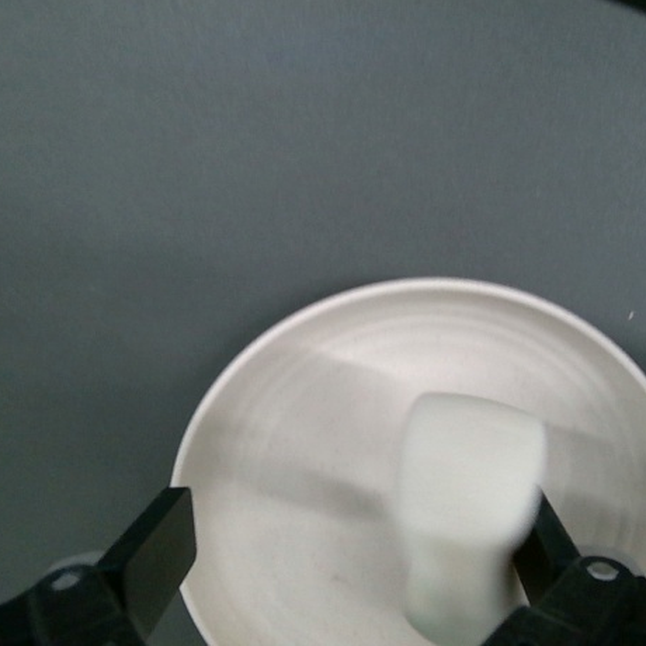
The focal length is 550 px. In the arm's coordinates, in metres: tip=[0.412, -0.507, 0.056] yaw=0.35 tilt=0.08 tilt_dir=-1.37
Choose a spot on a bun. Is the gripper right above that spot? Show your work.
Bun: at (468, 514)
Spot straight below the gripper: (365, 441)
Gap right in the picture ≈ 0.032 m
Gap up in the picture ≈ 0.015 m (measured in the arm's xy plane; from this camera angle, the point appears below the landing spot)
Picture right, in the arm's axes = (cos(yaw), sin(yaw)) = (cos(0.35), sin(0.35)) = (0.939, 0.343)
Picture up, in the arm's axes = (-sin(yaw), cos(yaw)) = (-0.343, 0.939)
Move = gap right × picture right + gap up × picture up = 0.032 × (0.939, 0.343) + 0.015 × (-0.343, 0.939) = (0.025, 0.025) m
New position = tip + move = (0.412, -0.507) + (0.025, 0.025) = (0.437, -0.482) m
Length of the move = √(0.025² + 0.025²) = 0.035 m
Lined up (within 0.02 m)? 0.035 ≥ 0.02, so no
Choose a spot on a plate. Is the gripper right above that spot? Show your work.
Plate: at (285, 392)
Spot straight below the gripper: (365, 441)
Gap right in the picture ≈ -0.030 m
Gap up in the picture ≈ 0.024 m
Picture right, in the arm's axes = (cos(yaw), sin(yaw)) = (cos(0.35), sin(0.35)) = (0.939, 0.343)
Picture up, in the arm's axes = (-sin(yaw), cos(yaw)) = (-0.343, 0.939)
Move = gap right × picture right + gap up × picture up = -0.030 × (0.939, 0.343) + 0.024 × (-0.343, 0.939) = (-0.036, 0.012) m
New position = tip + move = (0.412, -0.507) + (-0.036, 0.012) = (0.376, -0.495) m
Length of the move = √((-0.036)² + 0.012²) = 0.038 m
Lined up (within 0.02 m)? 0.038 ≥ 0.02, so no
